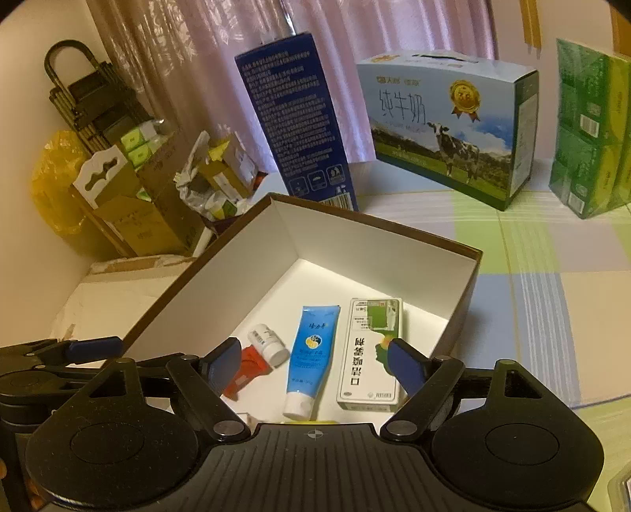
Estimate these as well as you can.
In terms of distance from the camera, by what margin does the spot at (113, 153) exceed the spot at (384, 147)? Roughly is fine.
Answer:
approx. 23 inches
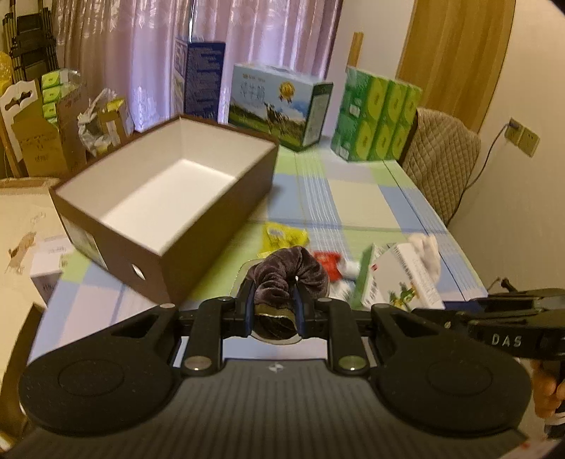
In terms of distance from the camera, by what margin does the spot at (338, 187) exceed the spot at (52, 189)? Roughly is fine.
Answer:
approx. 13 inches
